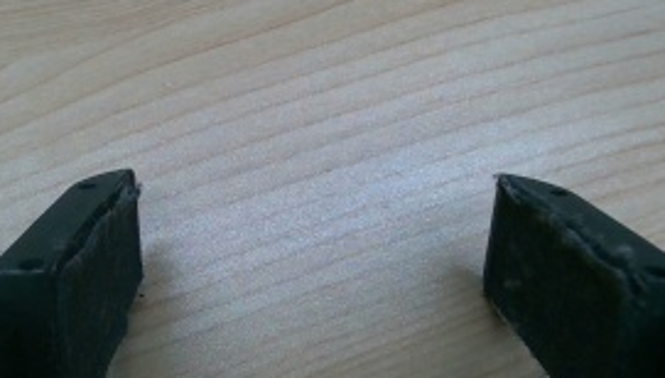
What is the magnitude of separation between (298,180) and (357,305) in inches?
1.19

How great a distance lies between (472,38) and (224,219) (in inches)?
3.30

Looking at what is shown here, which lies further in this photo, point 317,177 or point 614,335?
point 317,177

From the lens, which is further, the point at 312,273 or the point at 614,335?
the point at 312,273

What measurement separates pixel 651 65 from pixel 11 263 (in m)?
0.16

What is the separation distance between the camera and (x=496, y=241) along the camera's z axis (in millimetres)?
98

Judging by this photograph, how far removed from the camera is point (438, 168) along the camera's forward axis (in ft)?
0.42

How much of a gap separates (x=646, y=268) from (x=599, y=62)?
99mm

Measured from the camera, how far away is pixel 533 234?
3.19 inches

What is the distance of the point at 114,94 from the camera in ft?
0.40

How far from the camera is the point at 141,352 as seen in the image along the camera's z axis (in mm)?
100

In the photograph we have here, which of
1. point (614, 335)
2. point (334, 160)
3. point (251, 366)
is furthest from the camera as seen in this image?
point (334, 160)

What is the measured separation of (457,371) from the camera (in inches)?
4.27

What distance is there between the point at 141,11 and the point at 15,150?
51 mm

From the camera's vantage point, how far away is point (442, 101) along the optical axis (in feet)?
0.45

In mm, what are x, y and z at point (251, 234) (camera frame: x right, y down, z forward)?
(-18, 10, 114)

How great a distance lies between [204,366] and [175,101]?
6.2cm

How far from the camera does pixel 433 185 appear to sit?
4.95 inches

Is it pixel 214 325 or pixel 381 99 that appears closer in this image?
pixel 214 325

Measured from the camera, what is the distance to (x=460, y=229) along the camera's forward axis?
122 millimetres

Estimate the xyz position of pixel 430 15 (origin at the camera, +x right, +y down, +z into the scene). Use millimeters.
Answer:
(26, -48, 150)

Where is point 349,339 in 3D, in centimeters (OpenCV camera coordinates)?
(0.3, 3.0, 10.8)

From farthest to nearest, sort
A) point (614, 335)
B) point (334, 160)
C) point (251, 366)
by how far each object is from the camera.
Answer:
1. point (334, 160)
2. point (251, 366)
3. point (614, 335)
